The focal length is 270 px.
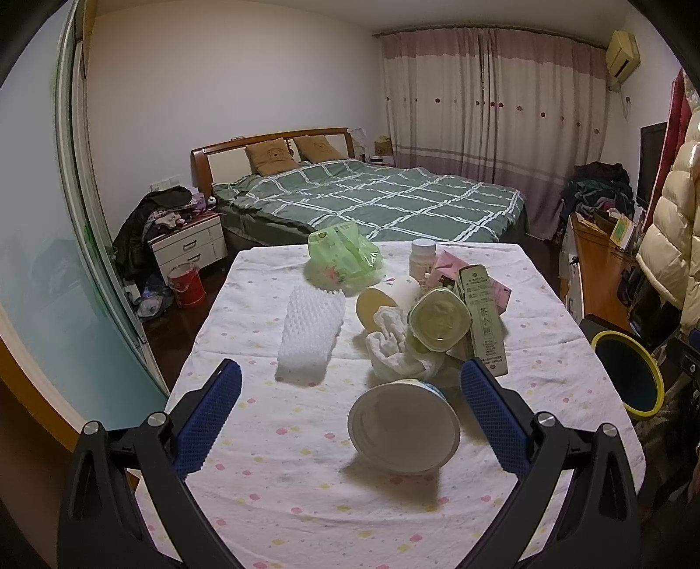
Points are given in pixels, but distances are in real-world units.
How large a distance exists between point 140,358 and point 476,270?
107.9 centimetres

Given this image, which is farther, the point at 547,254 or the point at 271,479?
the point at 547,254

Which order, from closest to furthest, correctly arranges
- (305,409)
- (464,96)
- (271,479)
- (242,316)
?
(271,479) → (305,409) → (242,316) → (464,96)

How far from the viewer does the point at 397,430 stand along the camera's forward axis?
0.225 metres

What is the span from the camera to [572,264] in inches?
43.85

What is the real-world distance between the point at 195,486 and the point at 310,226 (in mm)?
1213

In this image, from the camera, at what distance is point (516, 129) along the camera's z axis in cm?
215.3

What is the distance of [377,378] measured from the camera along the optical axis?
11.77 inches

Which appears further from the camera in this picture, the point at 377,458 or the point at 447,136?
the point at 447,136

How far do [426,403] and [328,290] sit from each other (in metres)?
0.286

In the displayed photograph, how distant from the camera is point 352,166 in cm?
257.7

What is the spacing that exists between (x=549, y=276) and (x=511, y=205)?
81.2cm

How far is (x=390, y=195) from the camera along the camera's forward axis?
65.88 inches

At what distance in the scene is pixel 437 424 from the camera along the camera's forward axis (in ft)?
0.616

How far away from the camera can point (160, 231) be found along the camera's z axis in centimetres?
154.2

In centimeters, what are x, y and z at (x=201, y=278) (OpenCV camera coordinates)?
(-116.6, -7.9, 192.2)

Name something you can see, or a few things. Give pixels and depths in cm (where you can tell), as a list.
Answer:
- white foam net sleeve (309, 335)
- green plastic bag (344, 256): 45.6 cm
- counter (271, 473): 20.2 cm
- white tub (405, 431): 22.0 cm
- green-lidded cup (440, 320): 22.3 cm
- tall green-and-white carton (484, 322): 24.2 cm

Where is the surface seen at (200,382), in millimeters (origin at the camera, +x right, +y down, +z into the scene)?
(-189, 120, 292)
